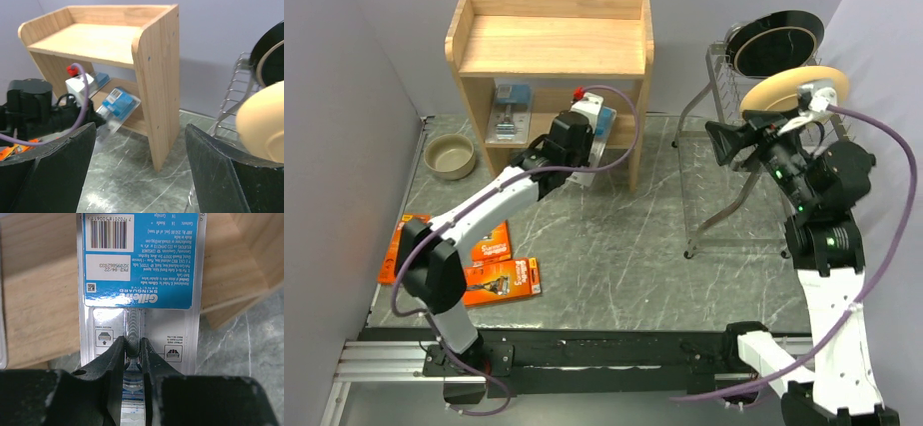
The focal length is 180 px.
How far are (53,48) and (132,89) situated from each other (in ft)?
0.919

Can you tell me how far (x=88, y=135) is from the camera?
0.130m

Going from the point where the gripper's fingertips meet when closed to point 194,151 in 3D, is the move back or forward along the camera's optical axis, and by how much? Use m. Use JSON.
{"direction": "back", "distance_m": 0.032}

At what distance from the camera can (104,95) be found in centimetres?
63.3

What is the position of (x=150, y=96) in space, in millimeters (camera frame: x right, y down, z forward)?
(12, -20, 402)

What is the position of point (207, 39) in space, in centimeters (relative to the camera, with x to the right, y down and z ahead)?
(20.6, -21.6, 56.9)

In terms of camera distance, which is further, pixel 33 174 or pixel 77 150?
pixel 77 150

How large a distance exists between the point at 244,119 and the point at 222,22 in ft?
1.362

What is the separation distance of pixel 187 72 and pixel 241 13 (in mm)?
269

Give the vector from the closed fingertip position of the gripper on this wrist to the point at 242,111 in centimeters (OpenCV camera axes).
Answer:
(12.5, -1.1, 6.3)

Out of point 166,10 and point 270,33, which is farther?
point 166,10

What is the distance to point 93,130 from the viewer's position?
0.144 m

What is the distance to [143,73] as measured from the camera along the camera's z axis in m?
0.348

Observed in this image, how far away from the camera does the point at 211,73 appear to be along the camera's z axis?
64.1 centimetres

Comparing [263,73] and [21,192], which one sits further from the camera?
[263,73]

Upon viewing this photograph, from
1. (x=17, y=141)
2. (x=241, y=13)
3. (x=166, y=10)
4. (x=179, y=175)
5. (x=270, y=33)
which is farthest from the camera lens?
(x=179, y=175)

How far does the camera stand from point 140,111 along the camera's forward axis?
0.543 meters

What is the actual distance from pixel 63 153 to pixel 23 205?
0.096 feet

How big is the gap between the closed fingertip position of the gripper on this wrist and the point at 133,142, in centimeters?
59.4

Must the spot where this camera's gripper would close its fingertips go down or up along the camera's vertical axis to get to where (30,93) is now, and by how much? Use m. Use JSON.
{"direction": "up", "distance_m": 0.038}

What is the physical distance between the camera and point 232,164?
0.067 meters

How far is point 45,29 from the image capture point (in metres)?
0.530

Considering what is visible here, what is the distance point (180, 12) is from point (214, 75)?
25.1 cm

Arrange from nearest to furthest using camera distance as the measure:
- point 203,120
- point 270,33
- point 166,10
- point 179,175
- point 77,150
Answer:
1. point 77,150
2. point 270,33
3. point 166,10
4. point 179,175
5. point 203,120

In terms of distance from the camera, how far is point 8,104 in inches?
11.63

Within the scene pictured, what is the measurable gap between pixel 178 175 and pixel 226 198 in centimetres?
56.9

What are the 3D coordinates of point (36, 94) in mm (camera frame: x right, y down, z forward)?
(-189, -19, 302)
